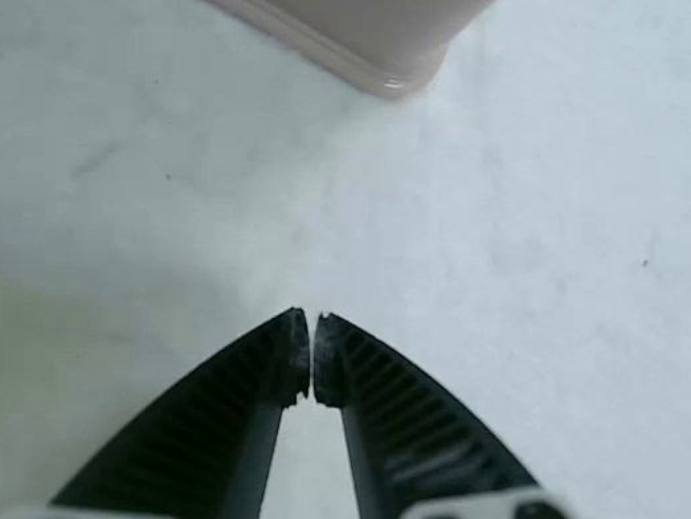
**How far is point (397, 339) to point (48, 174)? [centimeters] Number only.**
10.0

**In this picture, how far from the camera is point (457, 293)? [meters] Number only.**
0.177

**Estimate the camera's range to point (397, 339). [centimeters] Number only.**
16.9

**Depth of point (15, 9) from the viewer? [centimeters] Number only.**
15.5

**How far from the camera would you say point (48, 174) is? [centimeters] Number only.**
14.9

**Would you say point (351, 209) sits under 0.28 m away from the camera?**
Yes

